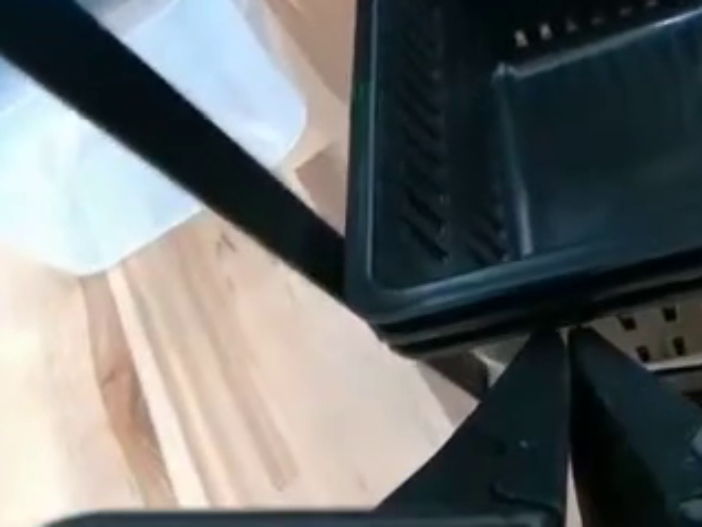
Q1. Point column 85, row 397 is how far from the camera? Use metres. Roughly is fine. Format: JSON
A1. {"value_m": 0.29}

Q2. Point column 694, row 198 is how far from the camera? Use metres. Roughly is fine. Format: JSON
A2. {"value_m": 0.18}

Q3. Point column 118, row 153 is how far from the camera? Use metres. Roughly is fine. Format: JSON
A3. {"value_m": 0.28}

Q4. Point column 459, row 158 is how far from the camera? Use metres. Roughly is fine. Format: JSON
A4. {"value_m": 0.17}

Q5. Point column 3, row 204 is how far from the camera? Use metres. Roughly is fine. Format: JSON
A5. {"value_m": 0.28}

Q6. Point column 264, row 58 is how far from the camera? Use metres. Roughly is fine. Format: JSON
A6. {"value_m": 0.28}

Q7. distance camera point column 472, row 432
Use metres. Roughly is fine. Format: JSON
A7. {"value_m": 0.07}

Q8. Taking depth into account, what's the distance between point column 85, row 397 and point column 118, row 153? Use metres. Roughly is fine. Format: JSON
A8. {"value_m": 0.09}

